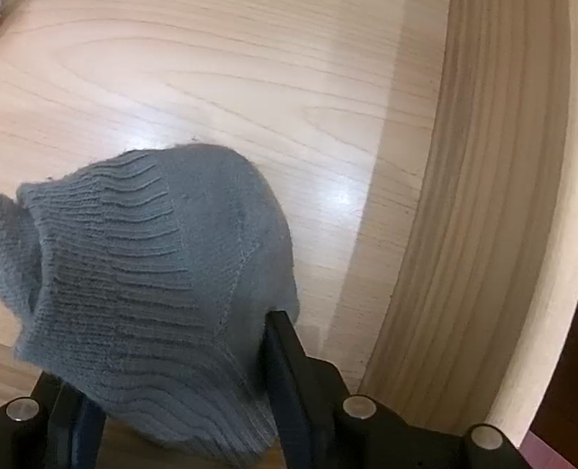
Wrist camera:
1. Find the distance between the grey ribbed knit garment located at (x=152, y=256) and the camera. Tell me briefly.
Roughly 3.5 inches.
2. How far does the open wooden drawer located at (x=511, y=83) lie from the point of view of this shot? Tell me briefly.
The depth is 4.7 inches.
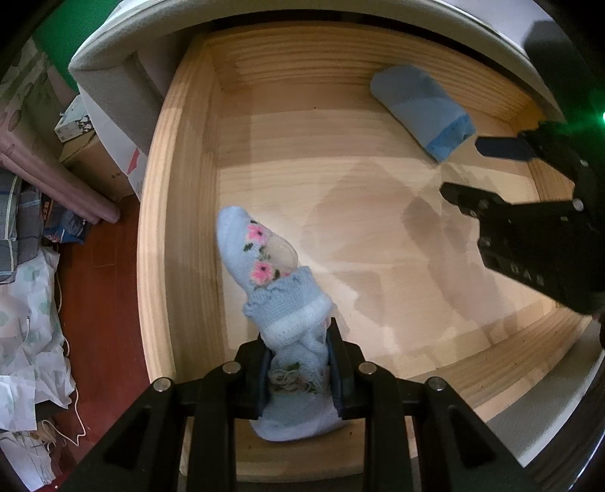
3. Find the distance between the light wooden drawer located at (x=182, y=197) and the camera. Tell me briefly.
Roughly 3.8 inches.
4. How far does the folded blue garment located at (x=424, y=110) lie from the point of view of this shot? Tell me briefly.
The depth is 5.3 inches.
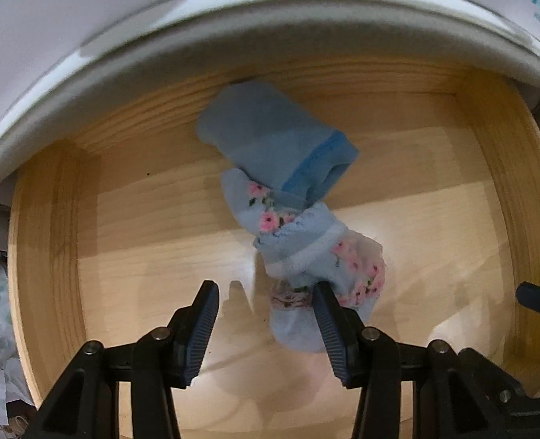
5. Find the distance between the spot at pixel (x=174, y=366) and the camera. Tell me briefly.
Roughly 2.5 inches.
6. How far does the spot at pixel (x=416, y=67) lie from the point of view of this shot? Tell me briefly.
The depth is 5.4 inches.
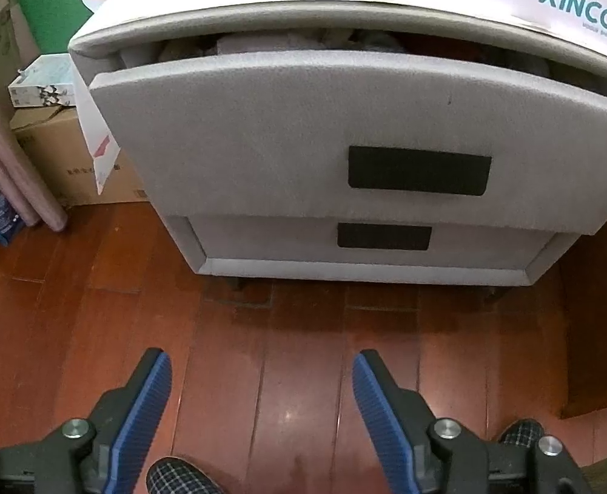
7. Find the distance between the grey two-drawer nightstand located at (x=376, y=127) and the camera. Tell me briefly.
Roughly 9.5 inches.
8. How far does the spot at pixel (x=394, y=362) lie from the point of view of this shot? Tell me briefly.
The depth is 19.2 inches.
